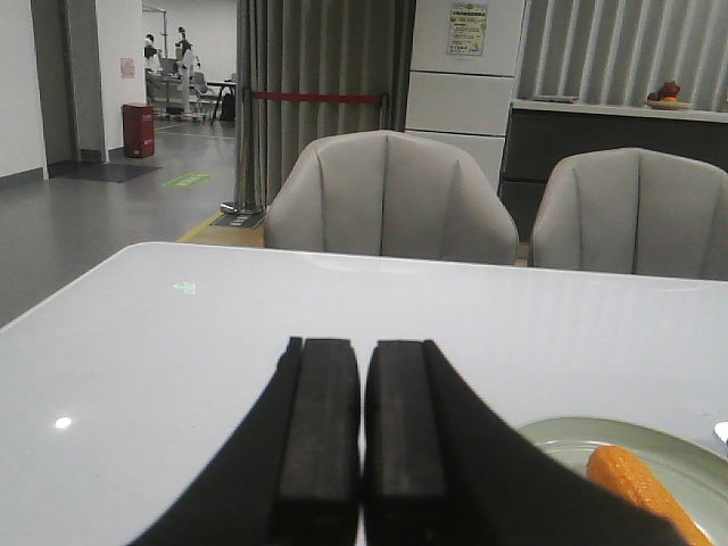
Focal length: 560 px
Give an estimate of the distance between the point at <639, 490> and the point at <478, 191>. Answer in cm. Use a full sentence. A straight line from the point at <639, 490> to the point at <478, 191> would be 79.8 cm long.
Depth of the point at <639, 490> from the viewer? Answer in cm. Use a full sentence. Relative to the camera, the point at <639, 490> sits at a depth of 34.1 cm.
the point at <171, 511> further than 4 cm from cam Yep.
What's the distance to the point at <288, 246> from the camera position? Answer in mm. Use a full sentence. From the lens, the point at <288, 246> is about 1029 mm away.
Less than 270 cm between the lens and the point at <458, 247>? Yep.
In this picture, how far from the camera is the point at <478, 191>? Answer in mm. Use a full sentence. In camera coordinates, the point at <478, 191> has a depth of 1094 mm.
